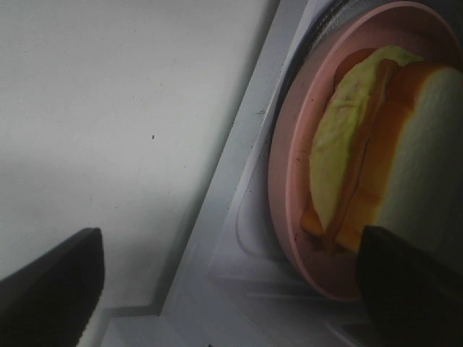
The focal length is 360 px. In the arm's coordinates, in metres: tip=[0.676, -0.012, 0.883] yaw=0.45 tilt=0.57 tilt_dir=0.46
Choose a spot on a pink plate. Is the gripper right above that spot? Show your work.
Pink plate: pixel (407, 24)
Going straight down, the gripper lands at: (108, 143)
Offset right in the image ≈ 0.199 m
Offset up in the image ≈ 0.072 m
Image right, in the arm's axes = (cos(yaw), sin(yaw)) = (cos(0.45), sin(0.45)) = (0.900, 0.435)
Image up, in the arm's axes = (-sin(yaw), cos(yaw)) = (-0.435, 0.900)
Move = offset right × image right + offset up × image up = 0.199 × (0.900, 0.435) + 0.072 × (-0.435, 0.900) = (0.148, 0.151) m
Target = tip + move = (0.676, -0.012) + (0.148, 0.151) = (0.824, 0.139) m
Distance to move = √(0.148² + 0.151²) = 0.211 m
Lined up (within 0.02 m)? 0.211 ≥ 0.02, so no
